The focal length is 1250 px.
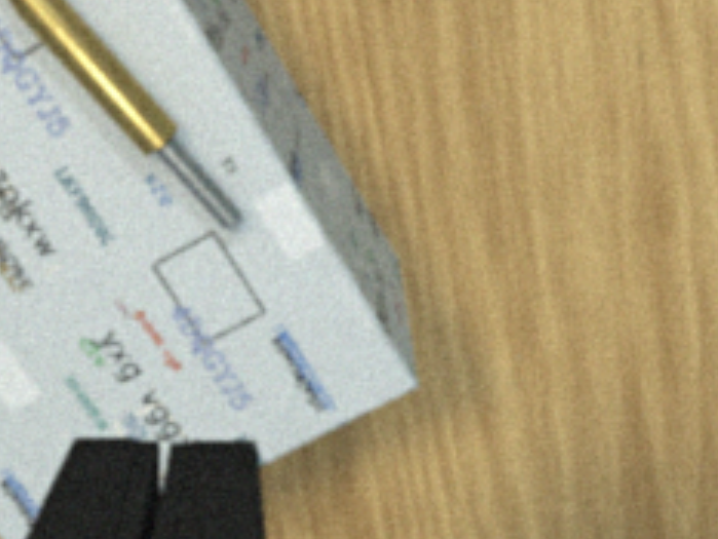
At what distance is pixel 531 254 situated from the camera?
27.8 centimetres

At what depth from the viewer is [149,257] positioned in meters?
0.208

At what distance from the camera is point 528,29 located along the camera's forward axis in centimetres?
26.0

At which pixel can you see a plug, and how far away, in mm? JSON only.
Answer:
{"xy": [109, 81], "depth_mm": 190}

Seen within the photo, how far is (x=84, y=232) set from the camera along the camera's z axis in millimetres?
206

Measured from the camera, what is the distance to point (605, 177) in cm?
27.2

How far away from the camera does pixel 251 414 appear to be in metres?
0.219
